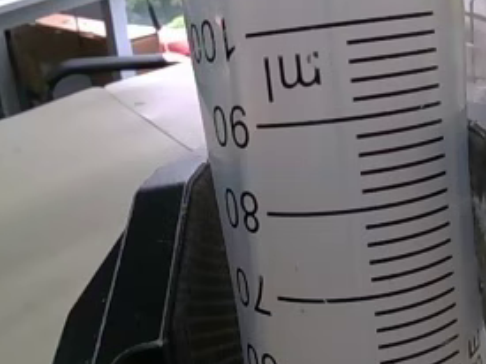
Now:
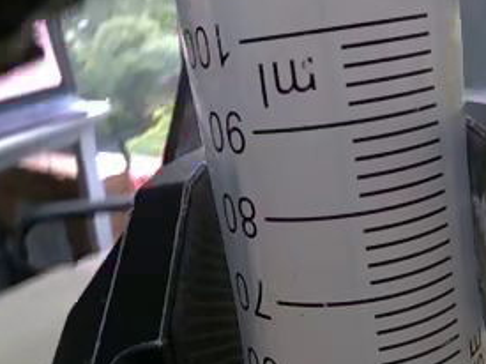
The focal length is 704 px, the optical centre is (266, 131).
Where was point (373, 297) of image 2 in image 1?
moved
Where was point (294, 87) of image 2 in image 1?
moved
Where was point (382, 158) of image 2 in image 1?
moved
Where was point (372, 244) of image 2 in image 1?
moved
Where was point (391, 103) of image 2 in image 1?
moved
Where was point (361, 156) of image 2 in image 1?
moved
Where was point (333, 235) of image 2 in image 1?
moved
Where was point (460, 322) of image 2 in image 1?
on the gripper
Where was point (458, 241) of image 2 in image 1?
on the gripper
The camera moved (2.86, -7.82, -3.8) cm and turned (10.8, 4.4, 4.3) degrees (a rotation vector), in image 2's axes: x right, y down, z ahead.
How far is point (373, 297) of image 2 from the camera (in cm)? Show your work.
Match in image 1: it moved, so can't triangulate
Depth by eye ≈ 8.0 cm
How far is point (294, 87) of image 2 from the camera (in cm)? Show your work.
Match in image 1: it moved, so can't triangulate
Depth by eye ≈ 7.6 cm
